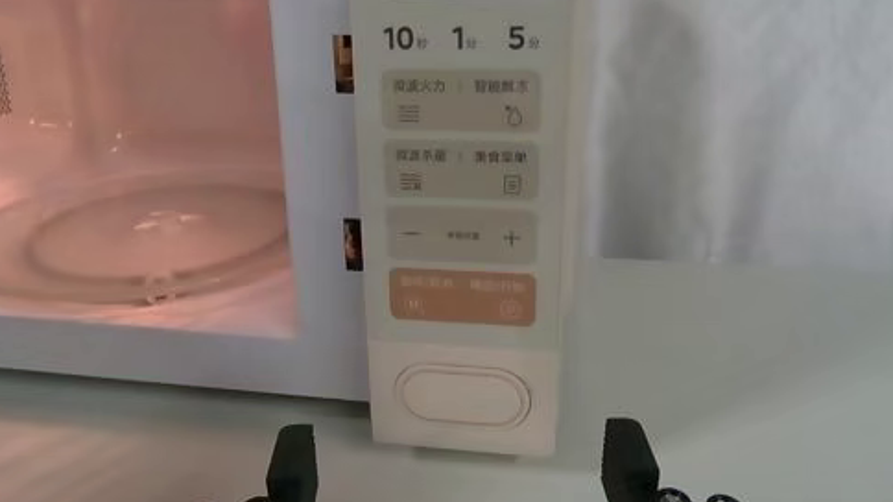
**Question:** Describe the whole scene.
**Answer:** A white microwave with its lit interior and glass turntable showing sits on a pale surface. Its control panel has Chinese labels, grey buttons, an orange button and a large oval-marked button at the bottom. Two dark gripper tips show at the lower edge, and a whitish backdrop is behind.

**Question:** What is the maximum extent of the orange key near column 465, row 298? No need to be exact. Spell it out.
**Answer:** Six centimetres.

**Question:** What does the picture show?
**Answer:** An open microwave and its control panel, seen from above a robot gripper's two dark fingertips.

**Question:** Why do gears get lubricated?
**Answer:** Lubrication reduces friction and wear between the gear teeth.

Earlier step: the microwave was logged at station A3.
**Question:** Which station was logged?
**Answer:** Station A3

**Question:** What is the depth value of the button near column 462, row 397? No need to be exact. Spell it out.
**Answer:** Thirty-one centimetres.

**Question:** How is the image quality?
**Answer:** Slightly soft and dim

